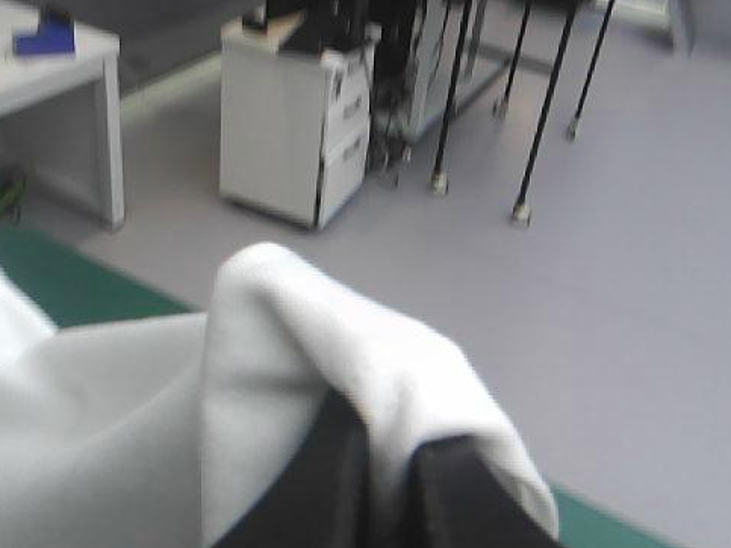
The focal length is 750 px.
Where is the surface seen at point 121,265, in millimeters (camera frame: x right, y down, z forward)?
(-762, -27, 2361)

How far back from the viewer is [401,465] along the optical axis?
98mm

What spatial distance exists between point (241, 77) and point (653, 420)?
160.2cm

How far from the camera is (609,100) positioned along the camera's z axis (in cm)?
389.6

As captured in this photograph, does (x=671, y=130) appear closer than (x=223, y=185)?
No

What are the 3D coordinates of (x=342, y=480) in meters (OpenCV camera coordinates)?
(-0.003, 0.024, 0.089)

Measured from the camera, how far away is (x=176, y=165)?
2891mm

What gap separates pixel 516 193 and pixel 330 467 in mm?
2998

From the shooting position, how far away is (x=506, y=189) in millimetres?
3017

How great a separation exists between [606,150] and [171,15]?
6.857 feet

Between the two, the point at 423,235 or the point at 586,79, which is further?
the point at 586,79

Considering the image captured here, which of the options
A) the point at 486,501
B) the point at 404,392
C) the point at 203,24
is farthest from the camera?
the point at 203,24

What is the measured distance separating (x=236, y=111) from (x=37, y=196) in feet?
2.603

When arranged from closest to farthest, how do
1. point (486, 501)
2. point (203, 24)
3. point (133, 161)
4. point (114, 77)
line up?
1. point (486, 501)
2. point (114, 77)
3. point (133, 161)
4. point (203, 24)

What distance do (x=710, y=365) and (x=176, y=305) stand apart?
6.015 ft

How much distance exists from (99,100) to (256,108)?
486 millimetres

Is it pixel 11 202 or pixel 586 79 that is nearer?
pixel 11 202

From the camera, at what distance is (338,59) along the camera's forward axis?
228.6cm

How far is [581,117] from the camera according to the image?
3.688m

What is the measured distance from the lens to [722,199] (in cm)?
315.7

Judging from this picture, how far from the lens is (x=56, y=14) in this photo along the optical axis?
2.121 m

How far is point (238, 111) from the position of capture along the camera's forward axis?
8.075ft

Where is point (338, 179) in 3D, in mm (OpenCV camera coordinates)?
(-95, -332, 2602)
